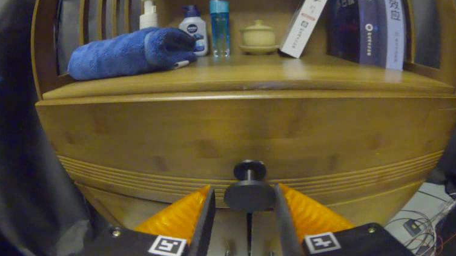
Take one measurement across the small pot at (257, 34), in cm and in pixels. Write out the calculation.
Actual size ≈ 6.2 cm
Edge pixels: (241, 32), (274, 32)
Size in pixels = 274 - 241 = 33 px
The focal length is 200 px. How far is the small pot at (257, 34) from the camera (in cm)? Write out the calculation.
Depth = focal length · actual size / size in pixels = 200 · 6.2 / 33 = 37.6 cm
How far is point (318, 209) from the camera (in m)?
0.097
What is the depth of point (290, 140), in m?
0.148
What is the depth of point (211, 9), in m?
0.347
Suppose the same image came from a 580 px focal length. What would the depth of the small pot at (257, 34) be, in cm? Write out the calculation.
Depth = focal length · actual size / size in pixels = 580 · 6.2 / 33 = 109.0 cm
